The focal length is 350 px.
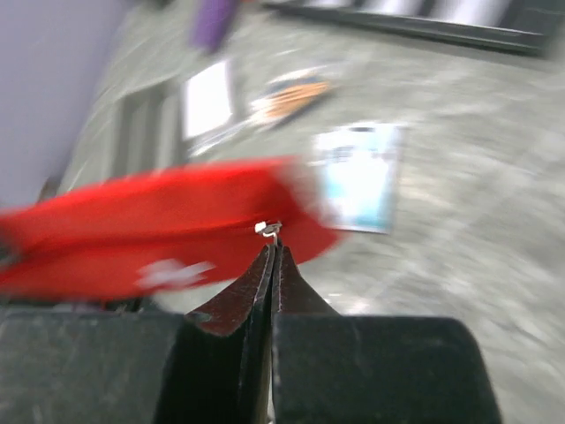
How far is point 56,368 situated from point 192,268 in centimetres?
15.8

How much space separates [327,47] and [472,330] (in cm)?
31.4

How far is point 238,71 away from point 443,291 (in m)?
0.356

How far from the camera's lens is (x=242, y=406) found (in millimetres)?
65

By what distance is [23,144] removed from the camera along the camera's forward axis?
63.1 cm

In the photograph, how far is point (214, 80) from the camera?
0.447 meters

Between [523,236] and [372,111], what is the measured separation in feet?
0.565

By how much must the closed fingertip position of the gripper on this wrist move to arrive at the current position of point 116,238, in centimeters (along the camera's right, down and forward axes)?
(-7.8, -0.5, 1.8)

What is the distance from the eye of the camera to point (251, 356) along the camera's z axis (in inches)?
2.15

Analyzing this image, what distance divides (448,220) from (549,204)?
71mm

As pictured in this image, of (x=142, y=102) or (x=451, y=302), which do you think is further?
(x=142, y=102)

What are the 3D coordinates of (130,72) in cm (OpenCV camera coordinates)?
(-27.3, -23.6, 59.2)

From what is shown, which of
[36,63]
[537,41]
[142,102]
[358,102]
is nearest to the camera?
[537,41]

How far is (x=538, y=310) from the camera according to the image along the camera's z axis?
251 mm

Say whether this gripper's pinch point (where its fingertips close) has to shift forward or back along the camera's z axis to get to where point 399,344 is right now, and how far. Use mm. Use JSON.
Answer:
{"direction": "back", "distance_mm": 117}

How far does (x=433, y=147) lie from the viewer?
1.009ft

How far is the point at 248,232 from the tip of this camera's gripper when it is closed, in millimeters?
22

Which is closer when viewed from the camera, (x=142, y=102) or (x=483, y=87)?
(x=483, y=87)

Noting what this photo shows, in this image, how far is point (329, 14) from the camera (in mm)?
365

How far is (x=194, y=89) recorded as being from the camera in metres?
0.464

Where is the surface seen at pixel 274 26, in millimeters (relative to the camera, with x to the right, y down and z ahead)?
(-18, -228, 430)

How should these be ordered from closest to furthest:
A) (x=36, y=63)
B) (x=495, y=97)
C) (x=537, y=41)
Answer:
(x=537, y=41)
(x=495, y=97)
(x=36, y=63)

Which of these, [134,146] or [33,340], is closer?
[33,340]

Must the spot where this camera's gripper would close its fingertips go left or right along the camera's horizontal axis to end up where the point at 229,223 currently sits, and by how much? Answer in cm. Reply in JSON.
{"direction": "left", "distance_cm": 2.2}

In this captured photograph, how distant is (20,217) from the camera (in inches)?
6.42

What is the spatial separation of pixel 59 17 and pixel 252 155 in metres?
0.472

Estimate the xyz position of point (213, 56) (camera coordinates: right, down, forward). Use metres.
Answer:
(-0.106, -0.213, 0.481)
